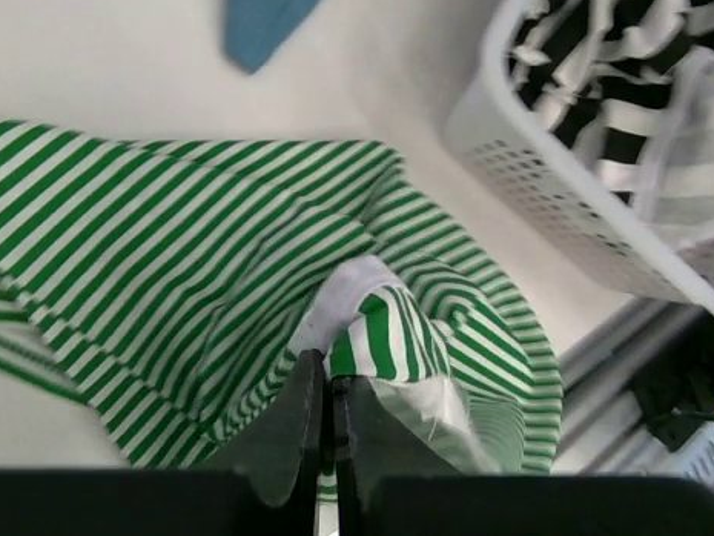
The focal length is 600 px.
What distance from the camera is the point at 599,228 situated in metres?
0.39

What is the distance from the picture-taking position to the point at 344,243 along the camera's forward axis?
34.1cm

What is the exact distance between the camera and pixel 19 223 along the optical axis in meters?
0.26

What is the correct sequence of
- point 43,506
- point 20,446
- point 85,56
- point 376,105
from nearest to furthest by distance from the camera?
point 43,506 → point 20,446 → point 85,56 → point 376,105

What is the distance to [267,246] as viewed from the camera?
32.8 cm

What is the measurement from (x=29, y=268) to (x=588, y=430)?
1.265 ft

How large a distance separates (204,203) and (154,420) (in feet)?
0.38

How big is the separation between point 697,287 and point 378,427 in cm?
33.5

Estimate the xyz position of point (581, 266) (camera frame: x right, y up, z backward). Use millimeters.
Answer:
(172, 1, -462)

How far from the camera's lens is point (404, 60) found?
0.43 metres

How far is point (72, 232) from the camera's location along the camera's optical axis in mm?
278

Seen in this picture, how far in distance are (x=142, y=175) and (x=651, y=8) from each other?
30.4 centimetres

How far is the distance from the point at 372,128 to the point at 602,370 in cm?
25.5

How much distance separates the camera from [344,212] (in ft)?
1.21

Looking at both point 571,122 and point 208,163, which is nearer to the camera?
point 208,163

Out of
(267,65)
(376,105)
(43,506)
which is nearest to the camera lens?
(43,506)

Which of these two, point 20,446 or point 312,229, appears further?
point 312,229

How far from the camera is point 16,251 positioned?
260 millimetres

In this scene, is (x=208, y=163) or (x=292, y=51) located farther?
(x=292, y=51)

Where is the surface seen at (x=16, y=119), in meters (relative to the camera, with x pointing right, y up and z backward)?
(-0.174, 0.076, -0.303)

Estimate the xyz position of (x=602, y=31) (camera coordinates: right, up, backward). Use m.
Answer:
(0.143, 0.137, -0.355)

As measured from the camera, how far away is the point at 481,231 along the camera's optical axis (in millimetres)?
430

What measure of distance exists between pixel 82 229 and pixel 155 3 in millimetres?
152
